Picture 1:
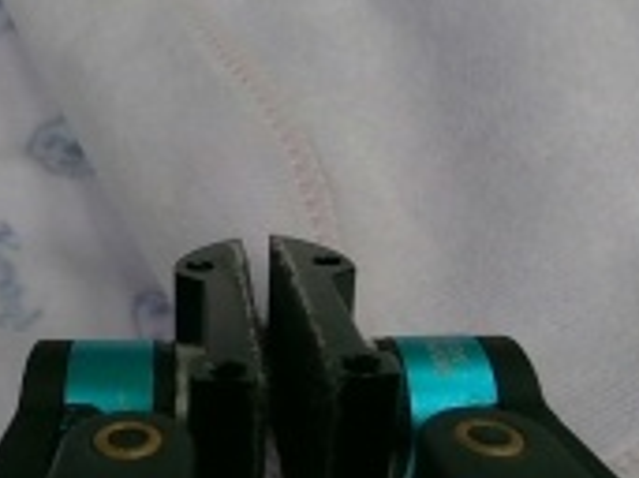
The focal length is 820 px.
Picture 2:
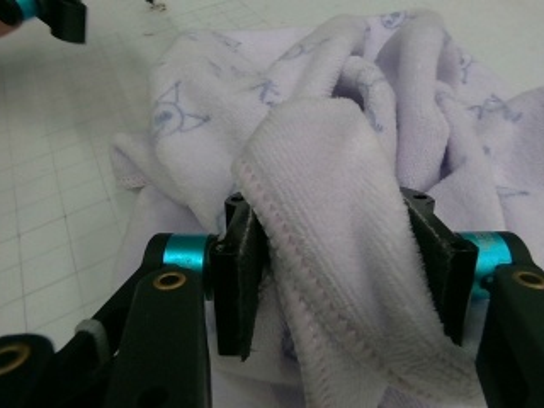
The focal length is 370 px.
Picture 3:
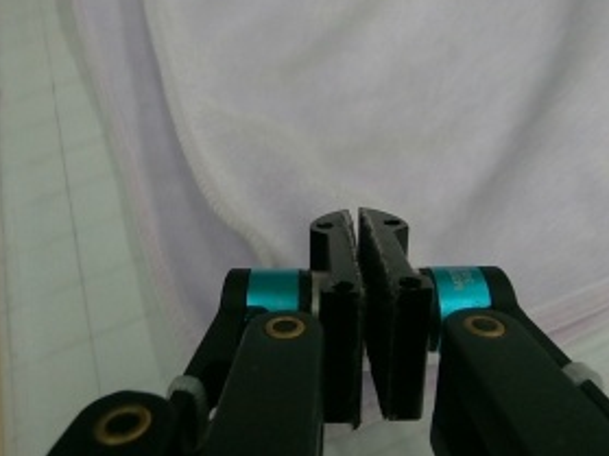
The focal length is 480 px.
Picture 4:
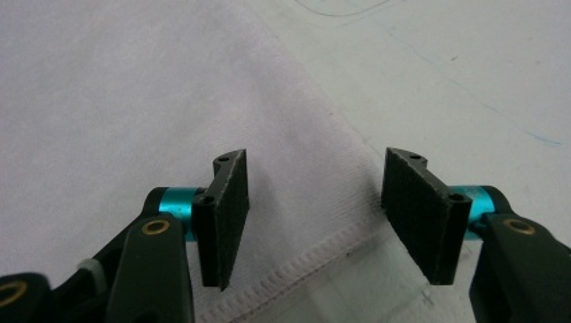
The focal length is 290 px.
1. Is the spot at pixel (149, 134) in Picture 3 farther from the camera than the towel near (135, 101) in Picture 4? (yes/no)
Yes
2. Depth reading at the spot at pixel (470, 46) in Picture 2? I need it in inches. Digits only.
10.7
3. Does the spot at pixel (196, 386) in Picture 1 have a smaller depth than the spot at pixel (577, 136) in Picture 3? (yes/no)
Yes
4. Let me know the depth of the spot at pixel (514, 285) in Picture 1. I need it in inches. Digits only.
5.9
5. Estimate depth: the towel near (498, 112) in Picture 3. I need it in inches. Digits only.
6.4
